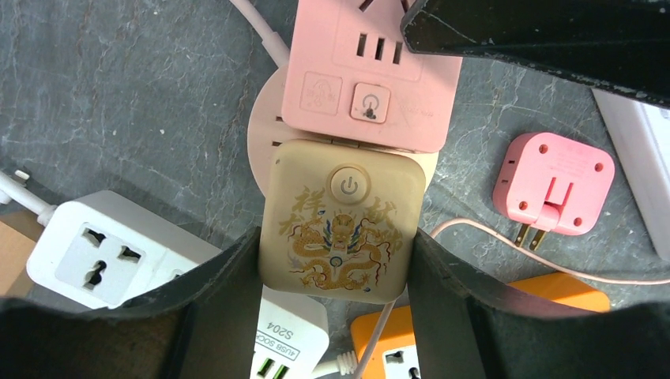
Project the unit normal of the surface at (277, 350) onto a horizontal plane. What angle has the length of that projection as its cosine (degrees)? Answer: around 89°
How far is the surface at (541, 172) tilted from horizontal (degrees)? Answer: around 1°
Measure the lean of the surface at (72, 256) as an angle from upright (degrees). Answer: around 89°
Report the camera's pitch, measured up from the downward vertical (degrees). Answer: around 10°
